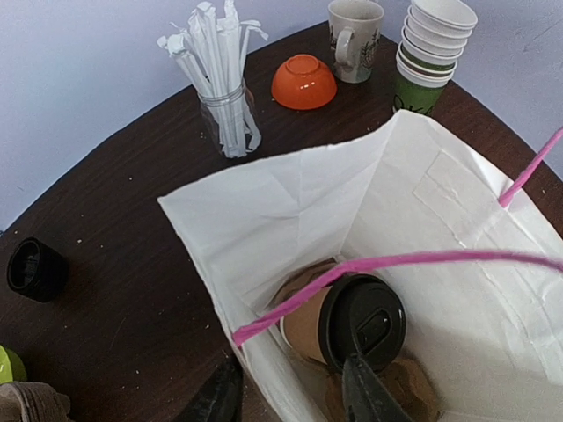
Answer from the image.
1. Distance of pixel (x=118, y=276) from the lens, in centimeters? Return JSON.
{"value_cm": 37.7}
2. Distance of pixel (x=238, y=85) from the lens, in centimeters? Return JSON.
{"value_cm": 33.1}
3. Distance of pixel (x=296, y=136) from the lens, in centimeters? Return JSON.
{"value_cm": 45.1}
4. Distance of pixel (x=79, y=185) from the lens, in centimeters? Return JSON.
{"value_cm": 45.3}
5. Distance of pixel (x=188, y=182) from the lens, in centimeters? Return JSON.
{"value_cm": 43.1}
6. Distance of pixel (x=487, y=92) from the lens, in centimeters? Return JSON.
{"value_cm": 48.2}
